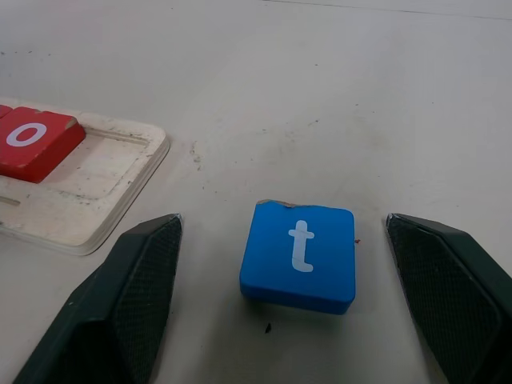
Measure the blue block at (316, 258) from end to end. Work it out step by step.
Actual span: about 3.0 cm
Endpoints: (246, 247), (354, 264)
Apparent span = sqrt((354 - 246)^2 + (264 - 247)^2) = 109 px
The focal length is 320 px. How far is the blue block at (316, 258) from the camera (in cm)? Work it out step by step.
Distance from the camera = focal length * actual span / apparent span = 320 * 3.0 / 109 = 8.8 cm
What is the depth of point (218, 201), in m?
0.11
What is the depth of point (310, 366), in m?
0.08
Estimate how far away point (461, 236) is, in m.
0.07
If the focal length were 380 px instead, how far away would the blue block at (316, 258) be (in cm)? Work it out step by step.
Distance from the camera = focal length * actual span / apparent span = 380 * 3.0 / 109 = 10.5 cm
